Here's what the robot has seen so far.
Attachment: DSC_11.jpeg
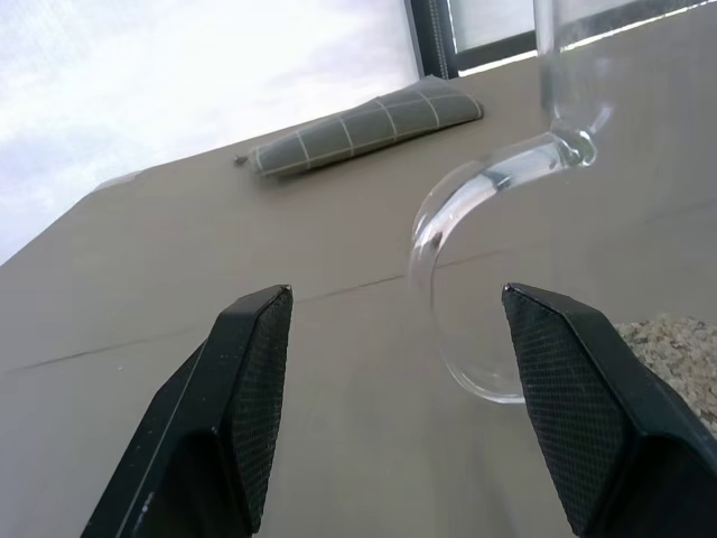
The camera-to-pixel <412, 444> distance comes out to 5 inches.
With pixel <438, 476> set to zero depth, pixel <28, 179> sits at 25 inches.
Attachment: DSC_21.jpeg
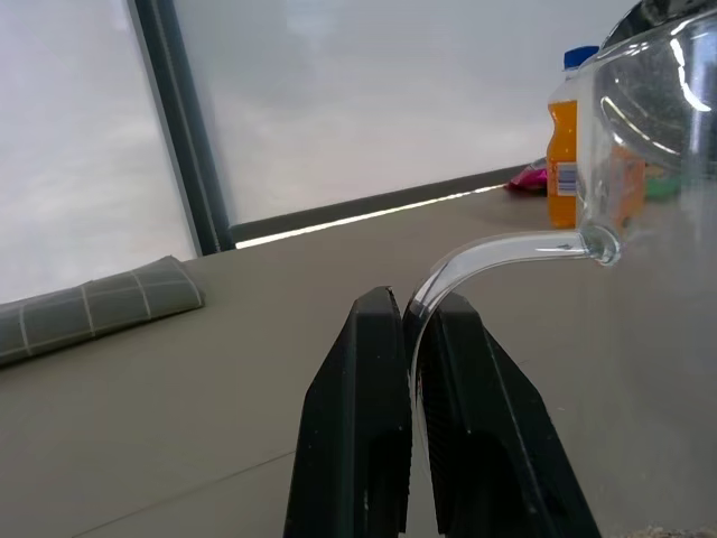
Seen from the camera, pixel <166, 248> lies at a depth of 28 inches.
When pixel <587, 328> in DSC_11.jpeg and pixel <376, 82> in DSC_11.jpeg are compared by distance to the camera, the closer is pixel <587, 328> in DSC_11.jpeg.
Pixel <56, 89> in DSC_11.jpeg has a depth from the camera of 27 inches.
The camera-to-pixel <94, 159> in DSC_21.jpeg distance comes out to 25 inches.
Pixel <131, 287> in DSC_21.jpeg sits 14 inches from the camera.
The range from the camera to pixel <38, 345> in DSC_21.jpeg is 12 inches.
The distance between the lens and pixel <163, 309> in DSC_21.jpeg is 14 inches.
